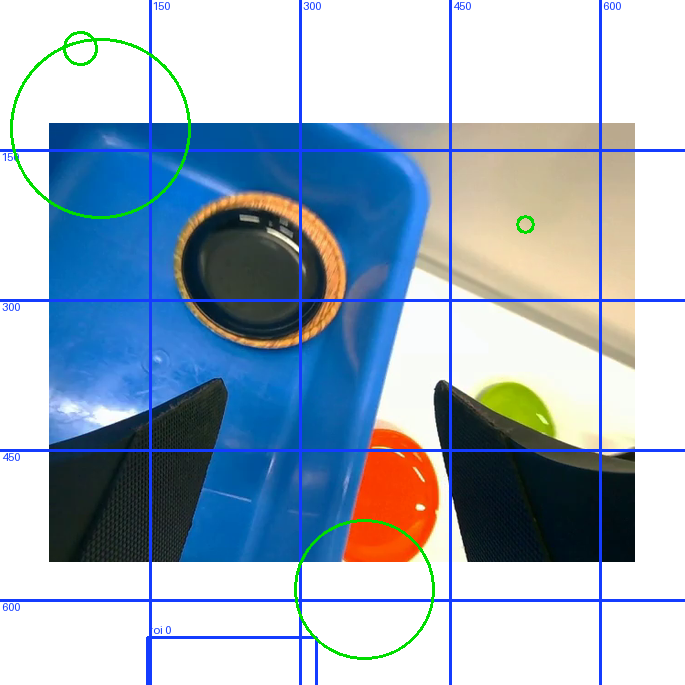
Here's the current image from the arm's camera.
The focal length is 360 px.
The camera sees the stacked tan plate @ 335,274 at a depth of 41.9cm.
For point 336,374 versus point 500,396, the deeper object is point 500,396.
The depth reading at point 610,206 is 36.5cm.
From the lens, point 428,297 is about 50.6cm away.
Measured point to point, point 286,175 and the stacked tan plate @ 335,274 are 11.9cm apart.
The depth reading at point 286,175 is 39.1cm.
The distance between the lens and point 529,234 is 43.3cm.
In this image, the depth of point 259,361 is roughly 39.8cm.
